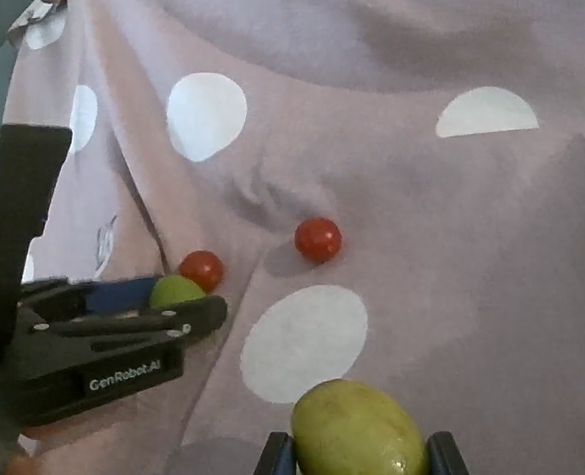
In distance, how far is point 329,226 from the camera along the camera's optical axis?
0.239m

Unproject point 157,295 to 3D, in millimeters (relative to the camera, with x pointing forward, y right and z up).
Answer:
(248, -81, -31)

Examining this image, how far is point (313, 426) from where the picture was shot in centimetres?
10.5

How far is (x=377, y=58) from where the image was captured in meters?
0.277

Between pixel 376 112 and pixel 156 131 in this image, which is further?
pixel 156 131

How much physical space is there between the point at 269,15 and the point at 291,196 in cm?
14.1

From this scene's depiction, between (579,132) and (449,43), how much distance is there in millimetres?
105

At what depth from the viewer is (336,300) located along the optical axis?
0.217 m

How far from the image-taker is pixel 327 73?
11.61 inches

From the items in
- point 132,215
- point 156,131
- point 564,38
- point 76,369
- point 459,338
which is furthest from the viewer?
point 156,131

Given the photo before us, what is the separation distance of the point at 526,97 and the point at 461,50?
5.3 centimetres

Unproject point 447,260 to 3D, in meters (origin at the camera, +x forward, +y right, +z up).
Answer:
(0.201, 0.075, -0.010)

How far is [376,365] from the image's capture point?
6.91 inches

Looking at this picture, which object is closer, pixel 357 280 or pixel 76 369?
pixel 76 369

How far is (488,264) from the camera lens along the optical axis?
0.186 meters

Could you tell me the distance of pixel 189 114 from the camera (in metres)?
0.309

